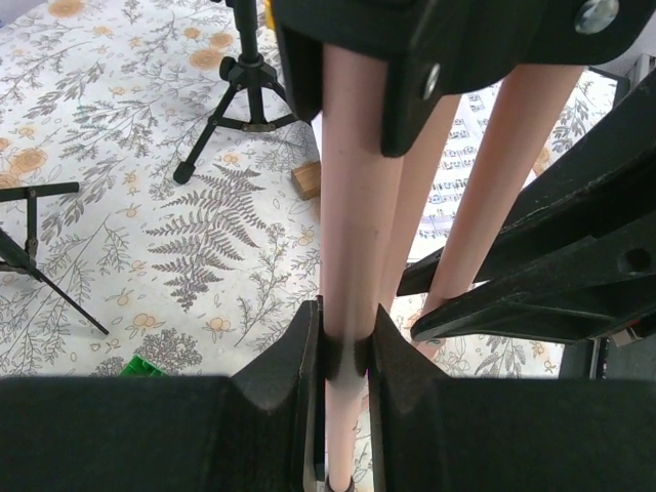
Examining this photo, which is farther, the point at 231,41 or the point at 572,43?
the point at 231,41

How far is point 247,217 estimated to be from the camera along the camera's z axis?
0.417 meters

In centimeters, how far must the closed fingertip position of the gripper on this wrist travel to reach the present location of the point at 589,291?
9.2

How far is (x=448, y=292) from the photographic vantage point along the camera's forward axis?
15.4 centimetres

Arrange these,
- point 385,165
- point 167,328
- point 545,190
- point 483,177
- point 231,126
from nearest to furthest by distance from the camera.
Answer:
point 385,165
point 483,177
point 545,190
point 167,328
point 231,126

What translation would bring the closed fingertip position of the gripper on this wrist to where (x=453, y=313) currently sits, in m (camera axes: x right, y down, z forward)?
(0.038, 0.004, 0.006)

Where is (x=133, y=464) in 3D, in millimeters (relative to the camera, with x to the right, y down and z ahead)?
(-13, 15, 30)

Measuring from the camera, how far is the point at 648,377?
0.348m

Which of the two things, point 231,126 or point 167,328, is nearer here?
point 167,328

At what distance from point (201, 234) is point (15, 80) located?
0.298m

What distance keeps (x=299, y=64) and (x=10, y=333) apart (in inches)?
15.12

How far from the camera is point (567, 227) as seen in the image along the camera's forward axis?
0.152m

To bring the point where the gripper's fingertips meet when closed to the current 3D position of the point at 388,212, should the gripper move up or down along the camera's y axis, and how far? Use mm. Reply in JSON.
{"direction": "up", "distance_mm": 27}

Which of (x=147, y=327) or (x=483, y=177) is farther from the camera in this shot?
(x=147, y=327)

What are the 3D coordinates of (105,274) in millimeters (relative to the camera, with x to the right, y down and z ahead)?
(-187, 24, 381)

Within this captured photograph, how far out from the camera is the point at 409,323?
0.367 metres

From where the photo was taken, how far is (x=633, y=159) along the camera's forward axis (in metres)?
0.130

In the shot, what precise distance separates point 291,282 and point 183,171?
151 mm

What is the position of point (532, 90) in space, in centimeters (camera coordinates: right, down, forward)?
(4.2, -3.2, 8.7)

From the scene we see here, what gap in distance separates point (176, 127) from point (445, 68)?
1.492 feet

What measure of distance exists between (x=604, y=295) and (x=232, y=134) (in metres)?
0.398

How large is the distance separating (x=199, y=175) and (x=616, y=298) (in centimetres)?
37.8

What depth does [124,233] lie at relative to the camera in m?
0.403

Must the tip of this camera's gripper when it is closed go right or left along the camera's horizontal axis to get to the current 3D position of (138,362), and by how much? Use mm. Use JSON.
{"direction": "left", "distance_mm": 137}

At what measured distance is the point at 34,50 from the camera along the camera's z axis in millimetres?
527

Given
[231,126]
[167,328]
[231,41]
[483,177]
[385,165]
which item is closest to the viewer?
[385,165]

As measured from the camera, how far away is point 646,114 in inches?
5.03
